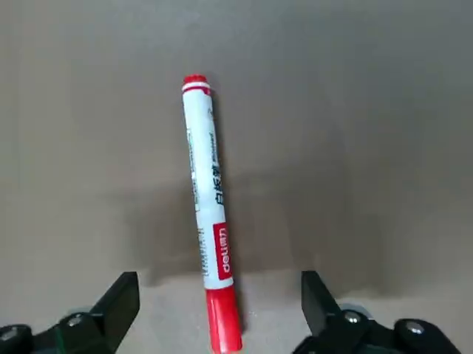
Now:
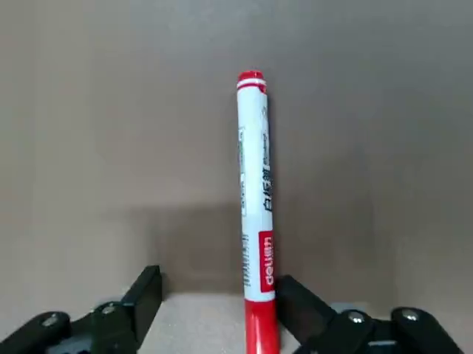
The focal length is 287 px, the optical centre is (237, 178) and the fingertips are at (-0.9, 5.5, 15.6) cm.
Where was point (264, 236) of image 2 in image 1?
[218, 228]
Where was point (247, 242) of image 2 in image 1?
[203, 235]
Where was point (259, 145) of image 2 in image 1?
[206, 145]
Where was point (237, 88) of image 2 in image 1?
[183, 92]
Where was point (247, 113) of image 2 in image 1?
[193, 116]
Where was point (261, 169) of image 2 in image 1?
[211, 166]
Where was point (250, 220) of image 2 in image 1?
[204, 215]
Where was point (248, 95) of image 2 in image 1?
[192, 98]
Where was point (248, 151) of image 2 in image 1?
[196, 151]
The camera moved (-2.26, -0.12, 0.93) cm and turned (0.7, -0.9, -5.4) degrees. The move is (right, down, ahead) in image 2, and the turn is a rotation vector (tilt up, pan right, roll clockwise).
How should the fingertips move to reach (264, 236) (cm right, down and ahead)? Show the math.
In image 1: (218, 228)
Lens distortion: small
Corrected for the turn = (218, 228) rotated by (-0.7, 0.9, 5.4) degrees = (218, 230)
Parallax in x = 218 − 264 = -46 px
Pixels from centre = 218 − 237 = -19 px
Depth = (focal length × move right − pixels from centre × move ahead) ÷ parallax = (287 × (-2.26) − (-19) × 0.93) ÷ (-46) = (-648.62 − (-17.67)) ÷ (-46) = -630.95 ÷ (-46) = 13.7 cm
Right of the camera = (x − centre x) × depth ÷ focal length = (264 − 237) × 13.7 ÷ 287 = 1.3 cm
Down from the camera = (y − centre y) × depth ÷ focal length = (236 − 178) × 13.7 ÷ 287 = 2.8 cm
From the fingertips = (right, down, depth) − fingertips = (1.3, 2.8, 13.7) − (-0.9, 5.5, 15.6) = (2.2, -2.7, -1.9) cm
Between the fingers? no
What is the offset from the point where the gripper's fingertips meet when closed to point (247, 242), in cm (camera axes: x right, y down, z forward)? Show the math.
In image 1: (203, 235)
Lens distortion: small
Corrected for the turn = (203, 235) rotated by (-0.7, 0.9, 5.4) degrees = (202, 235)
Parallax in x = 202 − 247 = -45 px
Pixels from centre = 202 − 237 = -35 px
Depth = (focal length × move right − pixels from centre × move ahead) ÷ parallax = (287 × (-2.26) − (-35) × 0.93) ÷ (-45) = (-648.62 − (-32.55)) ÷ (-45) = -616.07 ÷ (-45) = 13.7 cm
Right of the camera = (x − centre x) × depth ÷ focal length = (247 − 237) × 13.7 ÷ 287 = 0.5 cm
Down from the camera = (y − centre y) × depth ÷ focal length = (242 − 178) × 13.7 ÷ 287 = 3.1 cm
From the fingertips = (right, down, depth) − fingertips = (0.5, 3.1, 13.7) − (-0.9, 5.5, 15.6) = (1.4, -2.4, -1.9) cm
Between the fingers? no
